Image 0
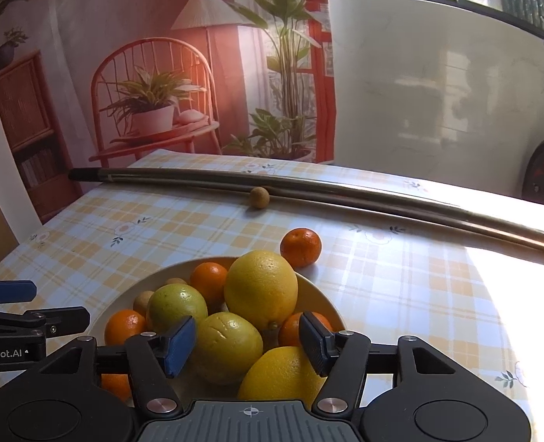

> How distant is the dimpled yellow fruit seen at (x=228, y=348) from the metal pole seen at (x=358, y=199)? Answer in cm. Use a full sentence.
distance from the metal pole seen at (x=358, y=199) to the dimpled yellow fruit seen at (x=228, y=348) is roughly 25.2 centimetres
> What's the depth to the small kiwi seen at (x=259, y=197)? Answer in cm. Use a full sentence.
In camera coordinates, the small kiwi seen at (x=259, y=197) has a depth of 36.2 centimetres.
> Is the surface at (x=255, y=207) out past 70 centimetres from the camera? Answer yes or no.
No
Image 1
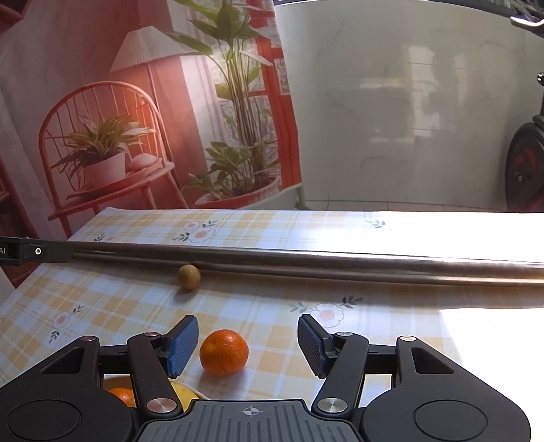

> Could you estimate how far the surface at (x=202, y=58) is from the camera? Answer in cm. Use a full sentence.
The picture puts the surface at (x=202, y=58) at a depth of 82.4 centimetres.
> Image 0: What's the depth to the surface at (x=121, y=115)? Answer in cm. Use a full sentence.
The z-distance from the camera to the surface at (x=121, y=115) is 81.0 centimetres.
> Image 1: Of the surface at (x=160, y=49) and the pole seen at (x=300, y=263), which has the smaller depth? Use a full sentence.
Between the surface at (x=160, y=49) and the pole seen at (x=300, y=263), the one closer to the camera is the pole seen at (x=300, y=263).
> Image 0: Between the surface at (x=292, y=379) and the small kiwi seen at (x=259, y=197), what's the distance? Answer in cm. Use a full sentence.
Taking depth into account, the surface at (x=292, y=379) and the small kiwi seen at (x=259, y=197) are 25.9 centimetres apart.
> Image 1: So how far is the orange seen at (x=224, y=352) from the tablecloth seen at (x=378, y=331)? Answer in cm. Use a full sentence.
The Euclidean distance from the orange seen at (x=224, y=352) to the tablecloth seen at (x=378, y=331) measures 13.0 centimetres.
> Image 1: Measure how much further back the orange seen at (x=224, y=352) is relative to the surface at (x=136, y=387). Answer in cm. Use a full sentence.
With the surface at (x=136, y=387) set to zero depth, the orange seen at (x=224, y=352) sits at 14.0 centimetres.
